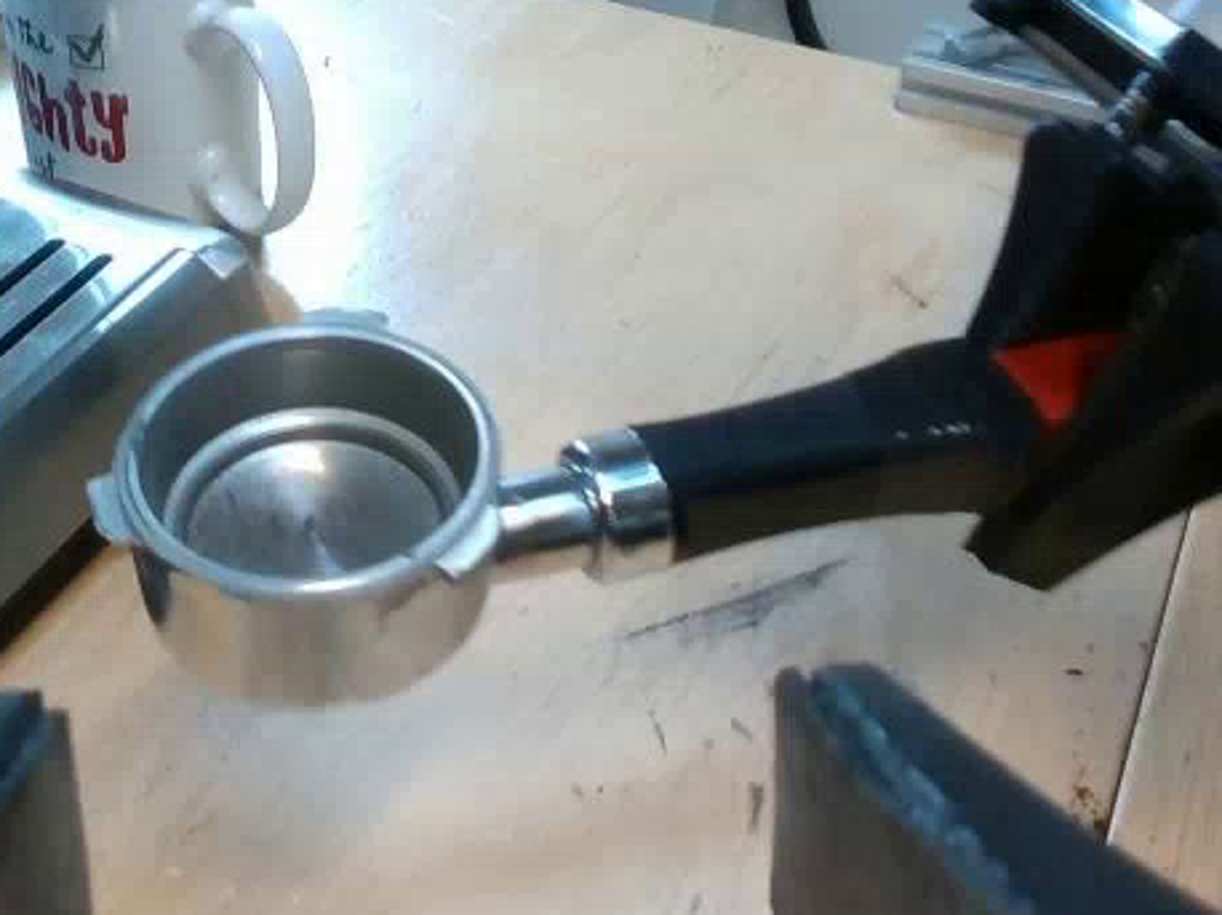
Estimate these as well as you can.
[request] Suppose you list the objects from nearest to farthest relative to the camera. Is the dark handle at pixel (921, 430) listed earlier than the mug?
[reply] yes
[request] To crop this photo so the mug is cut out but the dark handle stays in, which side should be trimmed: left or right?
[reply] left
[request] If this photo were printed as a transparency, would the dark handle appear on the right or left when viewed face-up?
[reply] right
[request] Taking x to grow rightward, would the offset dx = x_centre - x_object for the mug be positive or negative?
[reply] positive
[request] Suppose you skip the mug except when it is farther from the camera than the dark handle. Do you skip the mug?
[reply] no
